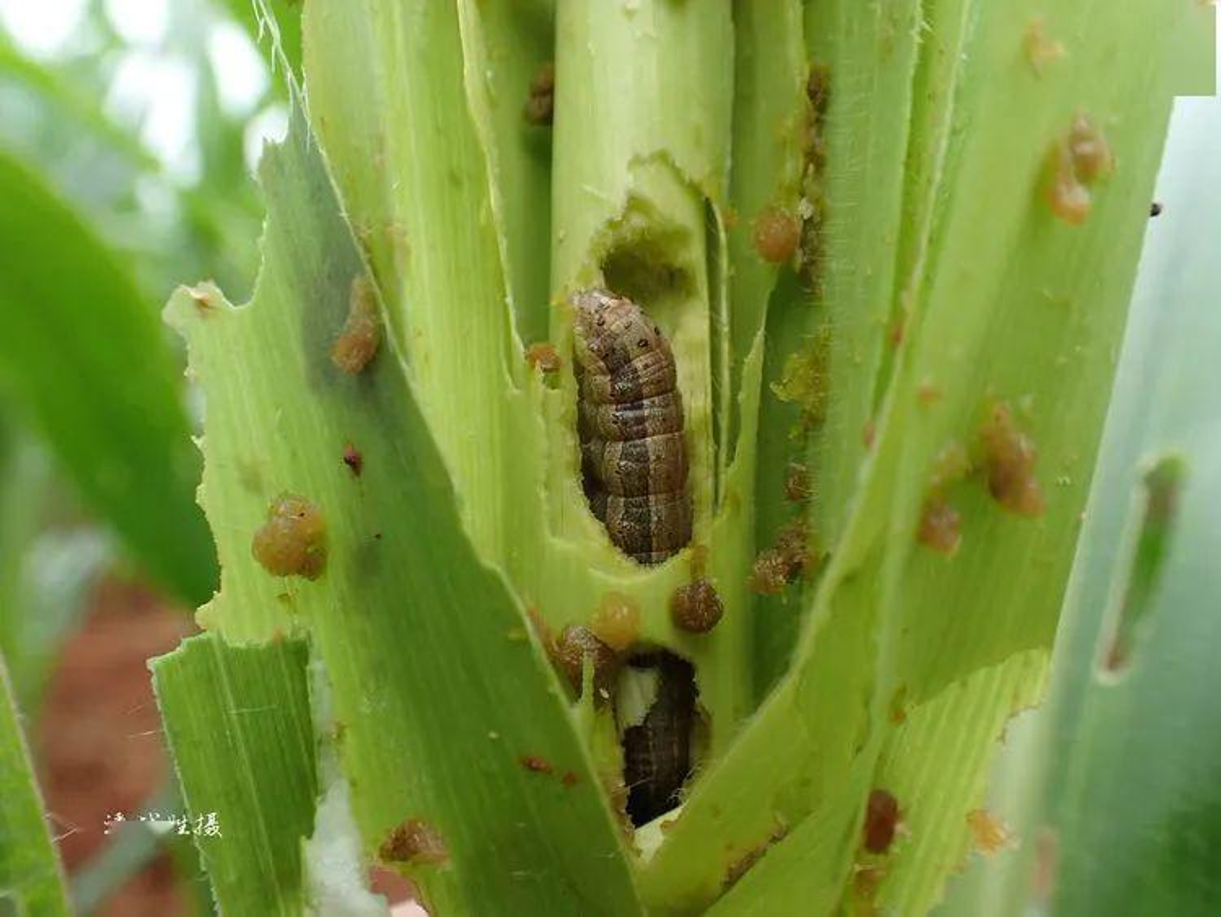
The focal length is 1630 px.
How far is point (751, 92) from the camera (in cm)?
10.9
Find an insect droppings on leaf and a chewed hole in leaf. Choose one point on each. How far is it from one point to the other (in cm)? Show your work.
Insect droppings on leaf: pixel (1011, 465), depth ≈ 9.3 cm
Chewed hole in leaf: pixel (1143, 562), depth ≈ 10.5 cm
Offset across the image ≈ 1.3 cm
Depth offset = 10.5 - 9.3 = 1.2 cm
Straight-line distance = √(offset across the image² + depth offset²) = √(1.3² + 1.2²) = 1.8 cm
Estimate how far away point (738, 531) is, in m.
0.107
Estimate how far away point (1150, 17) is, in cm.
9.4
